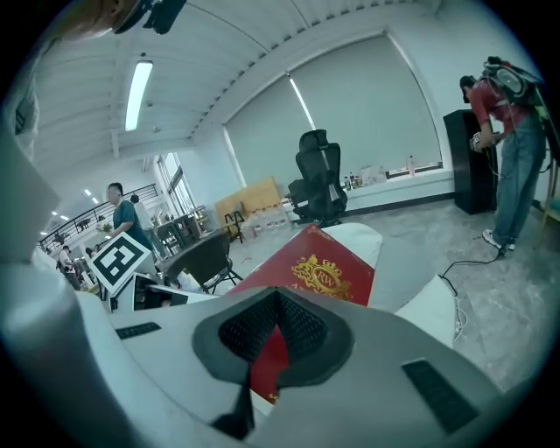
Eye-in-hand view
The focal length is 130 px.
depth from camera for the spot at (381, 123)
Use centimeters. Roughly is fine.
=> The spot at (381, 123) sits about 126 cm away.
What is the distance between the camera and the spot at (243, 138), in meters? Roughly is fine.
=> About 2.40 m from the camera.
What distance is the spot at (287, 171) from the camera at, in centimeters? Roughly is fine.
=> Somewhere near 229 cm.
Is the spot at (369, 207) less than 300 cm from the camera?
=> yes
